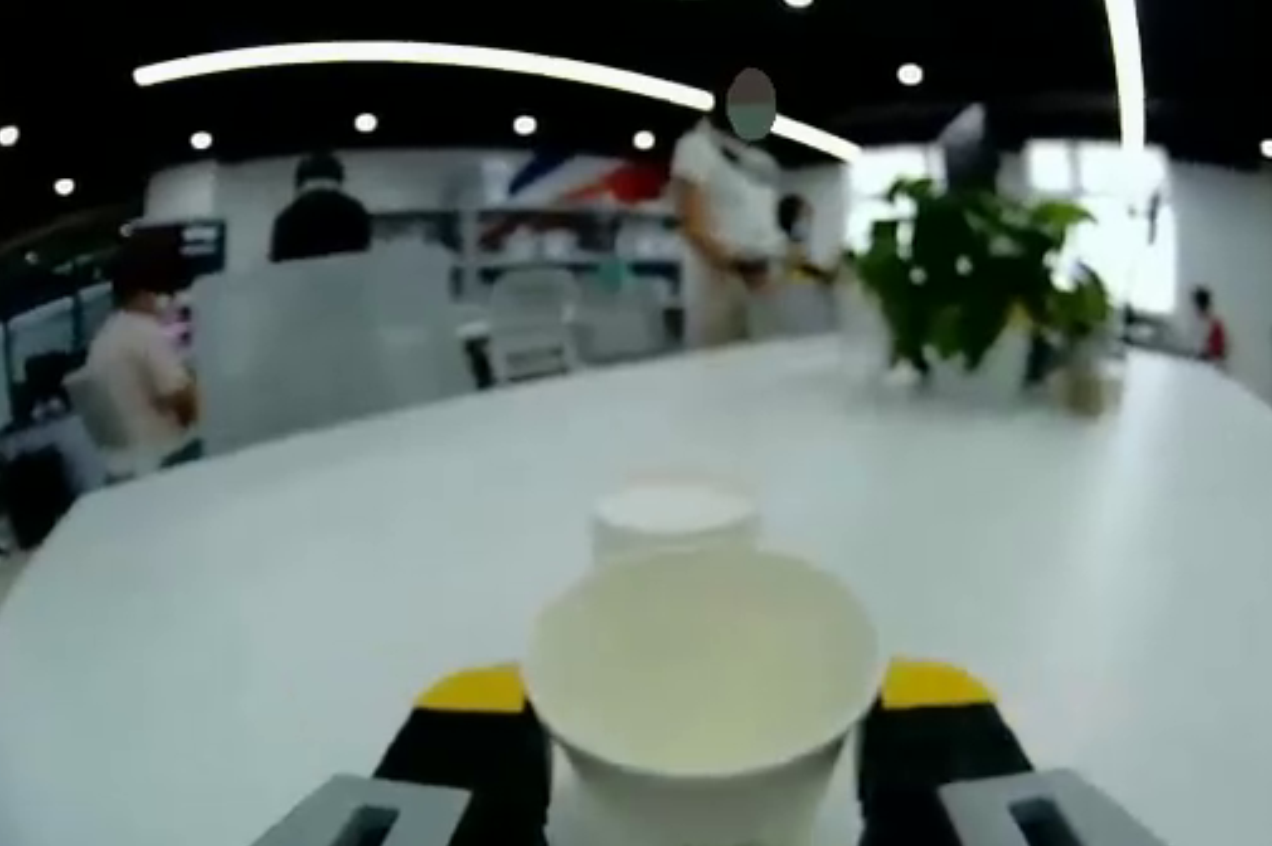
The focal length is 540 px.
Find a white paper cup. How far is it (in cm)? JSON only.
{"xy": [661, 509], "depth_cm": 16.5}
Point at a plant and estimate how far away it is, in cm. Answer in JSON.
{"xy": [973, 268], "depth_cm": 52.4}
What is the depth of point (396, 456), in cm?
49.7
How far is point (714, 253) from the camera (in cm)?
139.5
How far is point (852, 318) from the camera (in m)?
0.779
